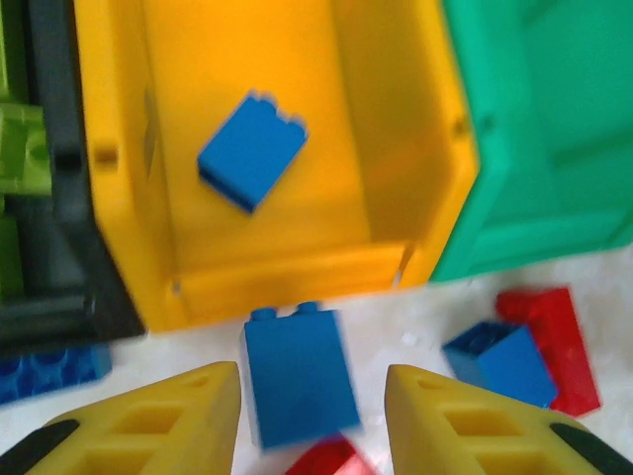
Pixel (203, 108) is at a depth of 19.1 centimetres.
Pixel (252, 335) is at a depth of 12.5 centimetres.
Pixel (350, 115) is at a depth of 20.8 centimetres.
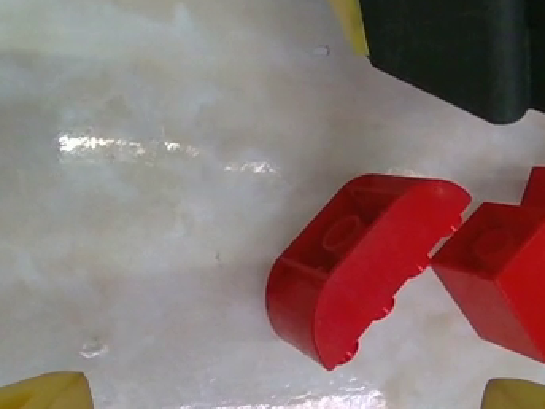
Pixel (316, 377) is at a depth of 19.9 centimetres.
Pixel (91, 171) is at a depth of 16.6 centimetres.
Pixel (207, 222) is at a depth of 18.0 centimetres.
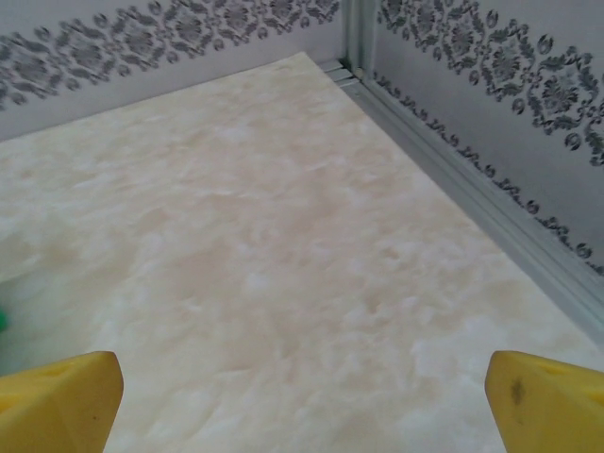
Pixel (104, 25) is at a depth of 40.7 centimetres.
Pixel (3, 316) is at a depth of 28.5 centimetres.
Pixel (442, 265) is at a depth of 28.7 centimetres.
